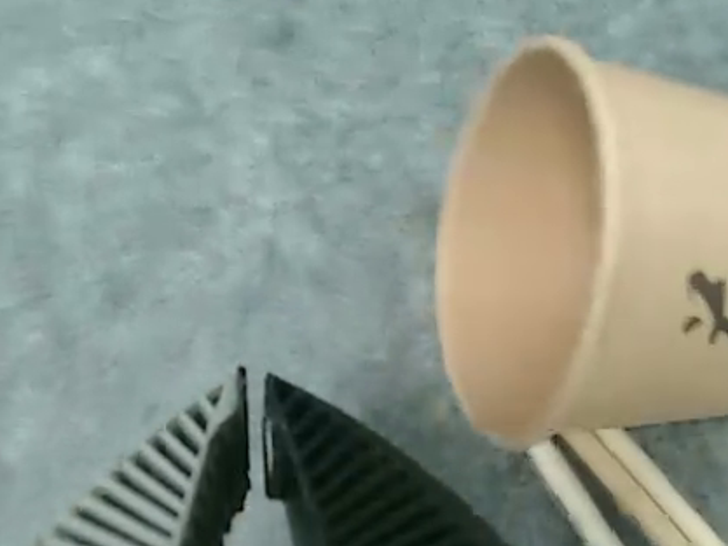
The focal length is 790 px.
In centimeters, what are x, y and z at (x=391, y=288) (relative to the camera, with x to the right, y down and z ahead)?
(0.6, 0.4, 17.8)

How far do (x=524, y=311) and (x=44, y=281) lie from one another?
10.4 cm

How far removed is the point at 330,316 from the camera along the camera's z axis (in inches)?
6.91

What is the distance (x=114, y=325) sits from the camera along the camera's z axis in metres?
0.171

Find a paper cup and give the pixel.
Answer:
[666,293]

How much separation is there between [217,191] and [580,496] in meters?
0.103

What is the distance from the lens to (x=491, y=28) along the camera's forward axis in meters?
0.189

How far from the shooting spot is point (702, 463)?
17.8 cm

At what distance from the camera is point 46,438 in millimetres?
166

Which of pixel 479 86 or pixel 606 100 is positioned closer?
pixel 606 100

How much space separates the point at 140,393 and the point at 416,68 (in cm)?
9.7

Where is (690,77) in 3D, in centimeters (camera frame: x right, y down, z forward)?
(7.7, -4.6, 19.2)

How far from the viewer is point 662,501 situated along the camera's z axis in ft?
0.525

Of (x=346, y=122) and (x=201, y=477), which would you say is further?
(x=346, y=122)

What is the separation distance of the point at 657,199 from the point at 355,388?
8.6cm

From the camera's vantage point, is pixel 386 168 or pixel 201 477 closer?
pixel 201 477

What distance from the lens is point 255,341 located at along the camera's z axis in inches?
6.84

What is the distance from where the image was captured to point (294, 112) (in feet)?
0.595
